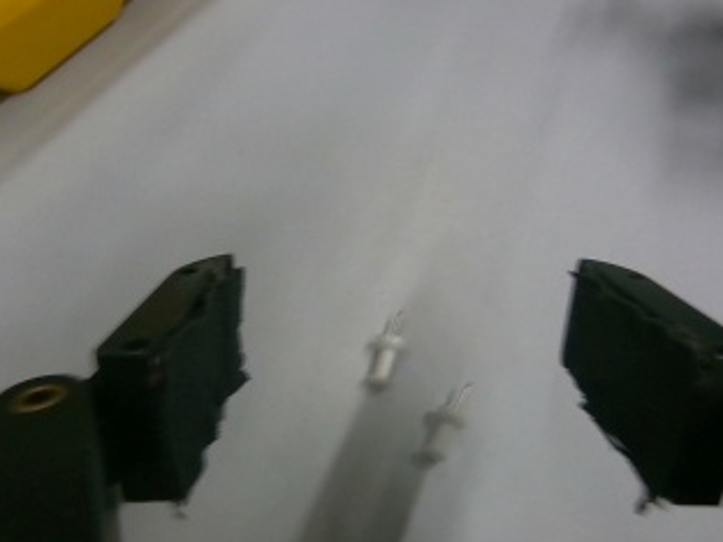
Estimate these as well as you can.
The camera sees the surface at (568, 260) at a depth of 7.0 inches.
Seen from the camera, the surface at (239, 200) lies at a depth of 6.3 inches.
The scene depth at the surface at (142, 172) is 6.2 inches.
The 3D distance between the surface at (142, 172) and the surface at (376, 306) comes to 3.3 inches.
The scene depth at the surface at (181, 313) is 3.0 inches.
Along the camera's viewing axis, the surface at (376, 306) is 6.0 inches out.
The scene depth at the surface at (548, 353) is 6.2 inches.
The z-distance from the camera to the surface at (633, 404) is 3.1 inches.
